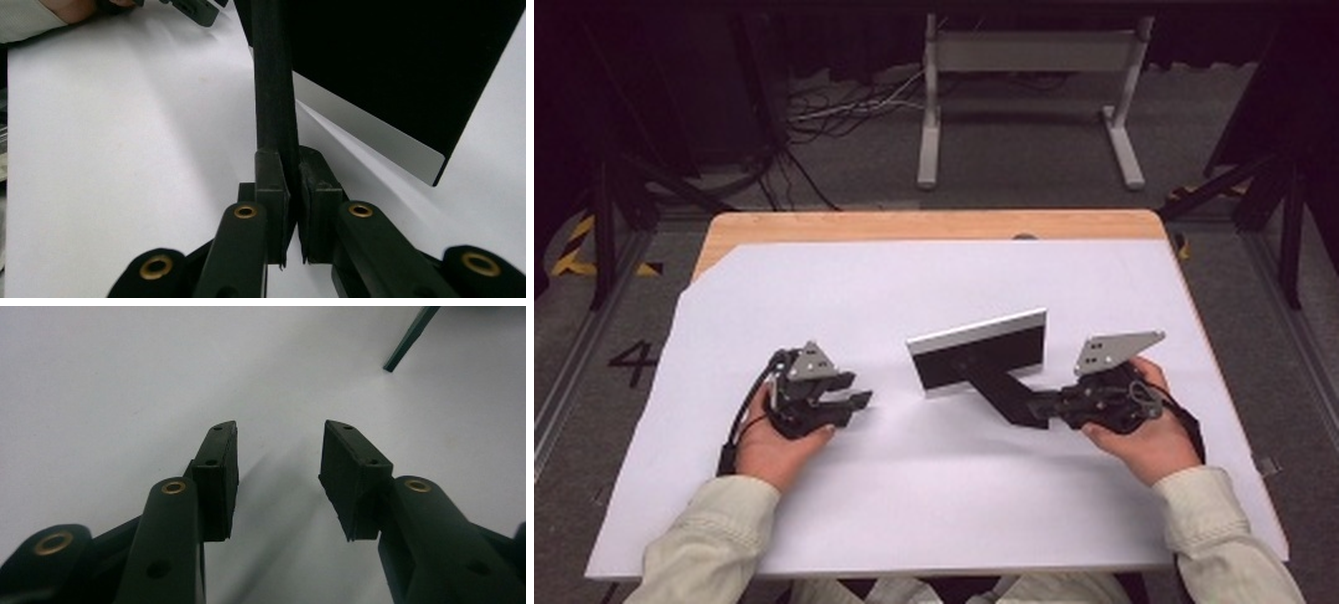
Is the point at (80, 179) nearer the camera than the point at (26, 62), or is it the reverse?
the point at (80, 179)
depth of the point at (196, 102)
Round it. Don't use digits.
twenty-two centimetres
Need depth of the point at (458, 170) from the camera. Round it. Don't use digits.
seventeen centimetres
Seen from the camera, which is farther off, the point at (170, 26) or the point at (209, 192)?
the point at (170, 26)
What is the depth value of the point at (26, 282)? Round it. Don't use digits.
sixteen centimetres
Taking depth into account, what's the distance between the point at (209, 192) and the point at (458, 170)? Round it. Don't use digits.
sixteen centimetres
